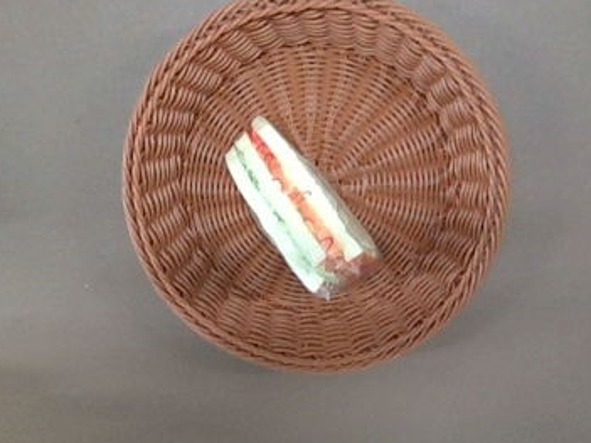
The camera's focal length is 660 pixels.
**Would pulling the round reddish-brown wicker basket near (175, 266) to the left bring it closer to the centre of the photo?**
No

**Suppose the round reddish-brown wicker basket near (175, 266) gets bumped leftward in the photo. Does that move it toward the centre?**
No

